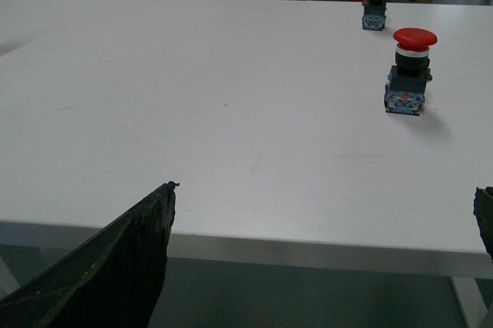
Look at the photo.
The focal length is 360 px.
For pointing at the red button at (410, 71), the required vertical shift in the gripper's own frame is down.
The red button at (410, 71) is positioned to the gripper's right.
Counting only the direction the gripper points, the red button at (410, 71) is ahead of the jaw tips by 22.3 cm.
